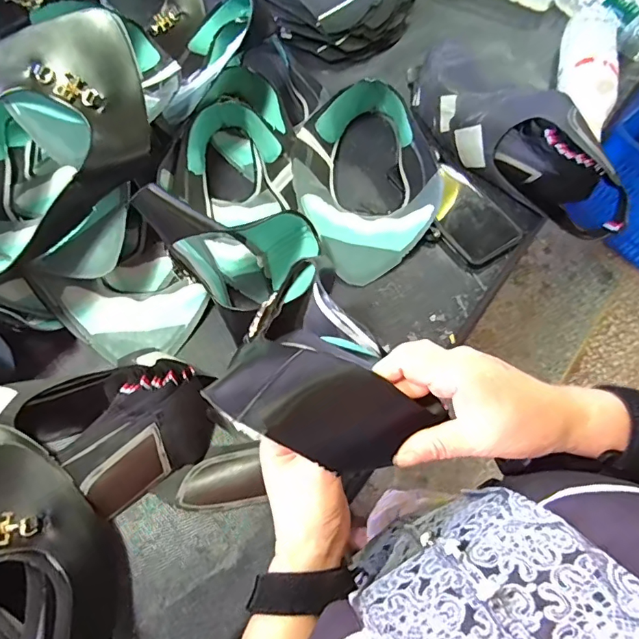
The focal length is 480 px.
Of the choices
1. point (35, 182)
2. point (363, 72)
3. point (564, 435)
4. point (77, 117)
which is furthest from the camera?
point (363, 72)

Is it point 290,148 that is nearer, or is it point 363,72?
point 290,148

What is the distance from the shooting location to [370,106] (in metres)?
0.622

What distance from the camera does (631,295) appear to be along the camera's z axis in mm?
1360

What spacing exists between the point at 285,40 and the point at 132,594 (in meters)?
0.709

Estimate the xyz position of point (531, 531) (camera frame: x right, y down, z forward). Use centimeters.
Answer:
(10.3, 10.3, 24.4)

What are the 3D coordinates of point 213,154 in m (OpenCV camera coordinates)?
(-0.135, -0.210, 0.595)

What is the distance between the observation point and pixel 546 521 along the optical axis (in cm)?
24.3

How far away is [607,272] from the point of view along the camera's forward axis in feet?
4.546

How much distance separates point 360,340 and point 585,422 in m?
0.148

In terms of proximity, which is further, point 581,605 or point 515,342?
point 515,342

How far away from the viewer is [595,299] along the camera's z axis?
4.436 feet

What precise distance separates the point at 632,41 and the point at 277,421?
0.755 meters

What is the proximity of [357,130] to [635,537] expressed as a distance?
21.32 inches

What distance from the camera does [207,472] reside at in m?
0.438

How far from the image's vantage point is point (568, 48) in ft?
2.104

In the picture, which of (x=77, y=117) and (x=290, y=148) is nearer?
(x=77, y=117)

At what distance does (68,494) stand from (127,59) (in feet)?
1.265

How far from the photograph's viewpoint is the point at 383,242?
0.538 m

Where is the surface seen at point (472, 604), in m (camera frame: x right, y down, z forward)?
(0.069, 0.128, 0.224)

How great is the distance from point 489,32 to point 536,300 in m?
0.813

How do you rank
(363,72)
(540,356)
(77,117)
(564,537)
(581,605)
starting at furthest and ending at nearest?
(540,356) → (363,72) → (77,117) → (564,537) → (581,605)

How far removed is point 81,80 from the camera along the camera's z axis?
41.4cm
